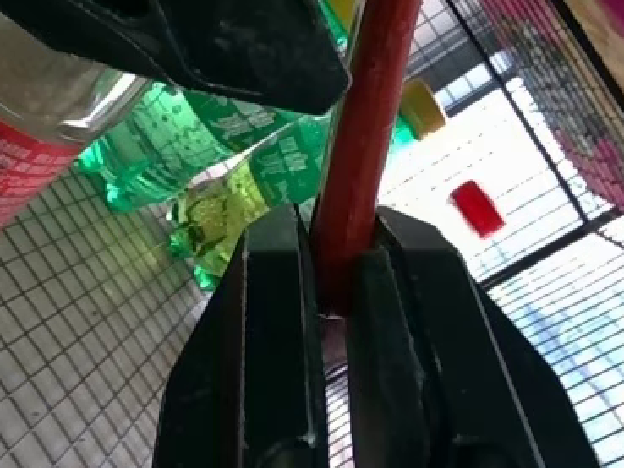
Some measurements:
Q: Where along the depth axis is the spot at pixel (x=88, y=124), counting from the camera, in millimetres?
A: I'd say 92 mm.
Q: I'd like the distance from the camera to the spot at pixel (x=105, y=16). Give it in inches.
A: It's about 2.4 in away.
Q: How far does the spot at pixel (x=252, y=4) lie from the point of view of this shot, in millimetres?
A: That's 65 mm.
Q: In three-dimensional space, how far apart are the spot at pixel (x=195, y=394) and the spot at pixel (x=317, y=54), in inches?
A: About 1.5 in apart.
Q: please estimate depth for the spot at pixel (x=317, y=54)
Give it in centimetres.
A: Looks like 7.0 cm.
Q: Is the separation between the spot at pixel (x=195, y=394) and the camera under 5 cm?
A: No
